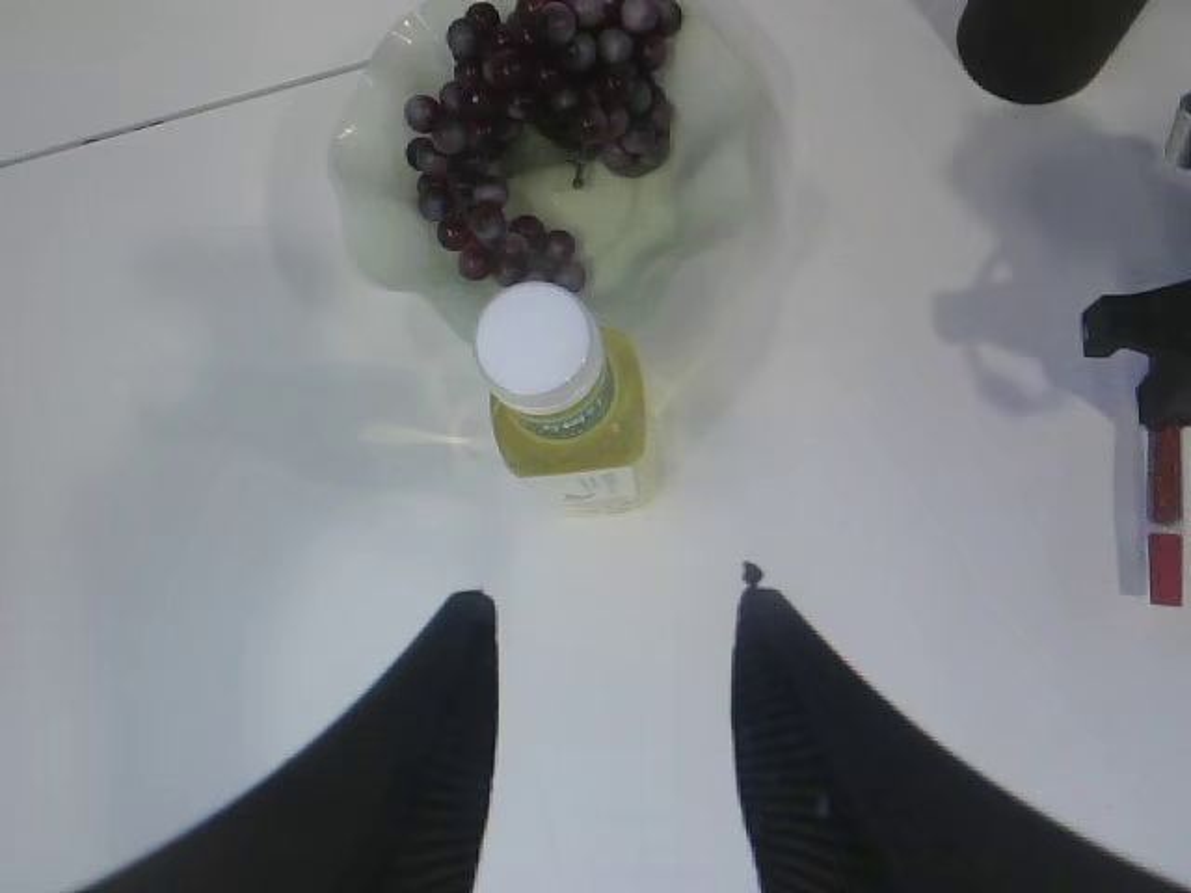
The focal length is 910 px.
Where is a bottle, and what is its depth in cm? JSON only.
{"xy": [564, 376], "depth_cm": 28.4}
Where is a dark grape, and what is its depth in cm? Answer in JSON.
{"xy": [466, 41], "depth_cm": 47.1}
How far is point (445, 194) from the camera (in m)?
0.497
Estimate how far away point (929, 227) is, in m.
0.494
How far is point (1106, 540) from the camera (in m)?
0.445
